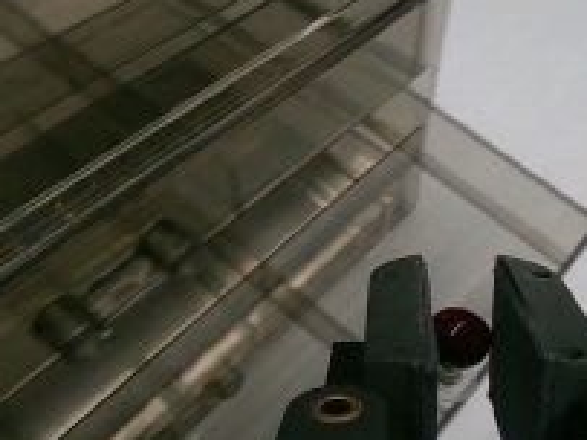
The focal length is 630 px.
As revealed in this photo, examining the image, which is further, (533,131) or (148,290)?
(533,131)

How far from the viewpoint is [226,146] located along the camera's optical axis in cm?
14.6

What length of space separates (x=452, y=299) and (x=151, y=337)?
115 millimetres

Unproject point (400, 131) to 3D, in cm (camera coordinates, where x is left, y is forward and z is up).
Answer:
(-3.5, 20.2, 2.8)

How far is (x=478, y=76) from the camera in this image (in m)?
0.300

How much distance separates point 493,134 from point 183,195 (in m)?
0.178

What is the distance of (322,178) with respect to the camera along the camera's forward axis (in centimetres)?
18.5

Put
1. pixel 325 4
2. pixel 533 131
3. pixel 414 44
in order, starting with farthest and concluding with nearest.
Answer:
pixel 533 131 → pixel 325 4 → pixel 414 44

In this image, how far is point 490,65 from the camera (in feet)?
1.000

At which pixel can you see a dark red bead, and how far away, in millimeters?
[461, 337], 91 millimeters

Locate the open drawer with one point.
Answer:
[487, 212]

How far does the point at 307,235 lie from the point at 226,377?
53 millimetres

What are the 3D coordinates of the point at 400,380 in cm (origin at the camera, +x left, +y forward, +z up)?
(-1.3, 7.5, -2.0)

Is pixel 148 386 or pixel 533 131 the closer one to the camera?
pixel 148 386

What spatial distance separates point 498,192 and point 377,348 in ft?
0.422

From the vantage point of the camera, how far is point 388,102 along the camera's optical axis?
189 mm

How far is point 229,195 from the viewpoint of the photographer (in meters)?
0.157

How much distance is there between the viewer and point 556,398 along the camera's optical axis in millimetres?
69

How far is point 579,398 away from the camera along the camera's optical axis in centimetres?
6.9
